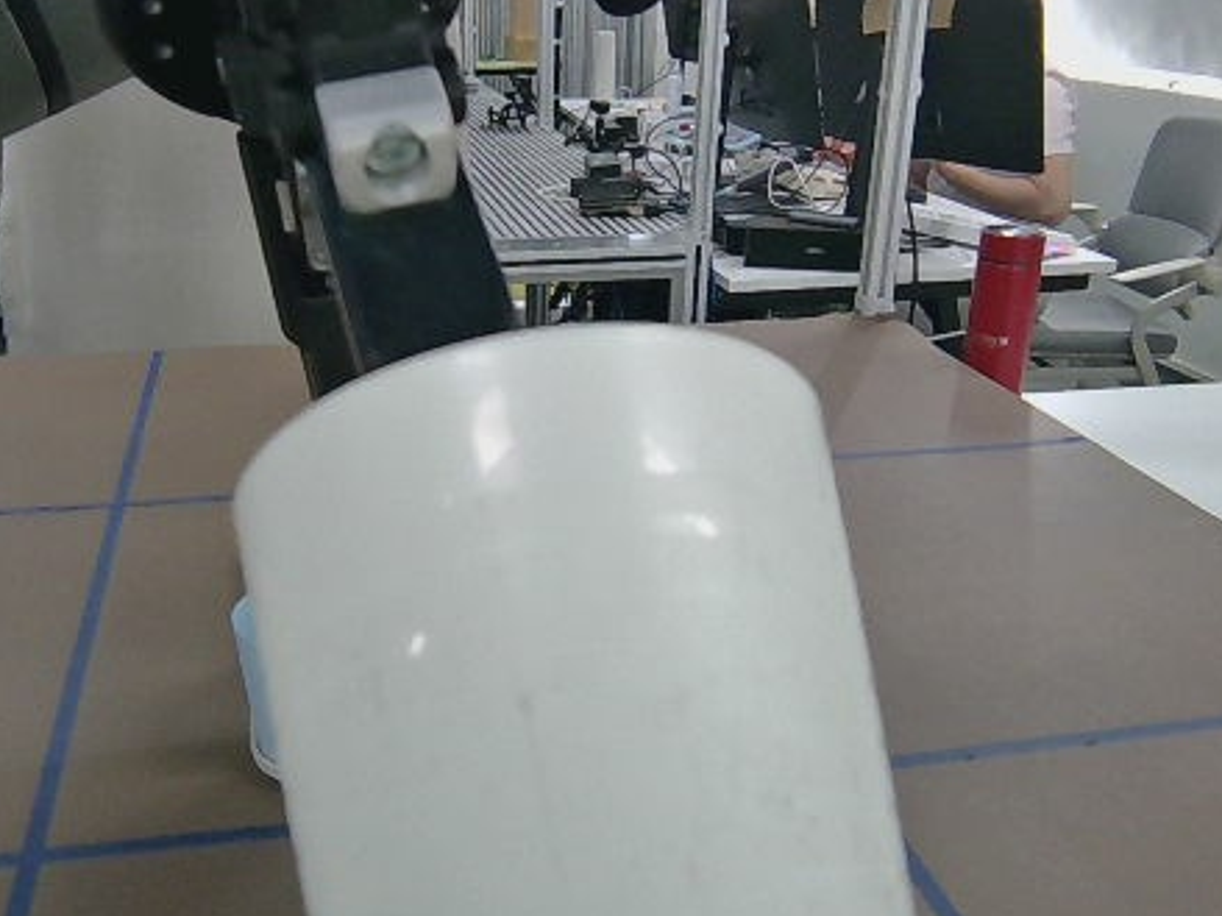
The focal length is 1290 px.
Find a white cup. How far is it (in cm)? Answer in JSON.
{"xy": [588, 786], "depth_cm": 12.8}
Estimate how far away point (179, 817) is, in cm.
61.9
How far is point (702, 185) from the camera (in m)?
2.023
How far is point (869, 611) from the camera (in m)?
0.818
